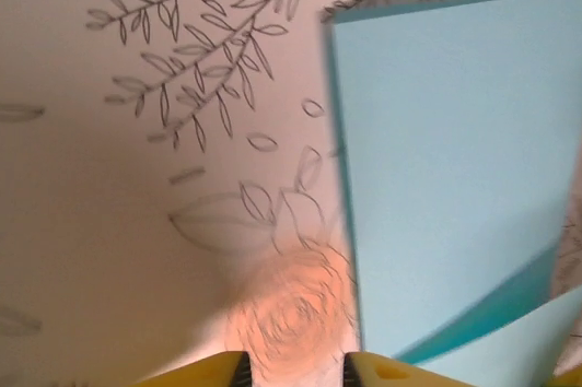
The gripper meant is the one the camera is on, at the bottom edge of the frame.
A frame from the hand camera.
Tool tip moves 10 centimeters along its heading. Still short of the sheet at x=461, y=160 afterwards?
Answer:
No
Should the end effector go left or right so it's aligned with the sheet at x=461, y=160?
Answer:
Confirmed: right.
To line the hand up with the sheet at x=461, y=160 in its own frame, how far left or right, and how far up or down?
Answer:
It's 5.3 centimeters to the right and 2.8 centimeters up in the gripper's frame.
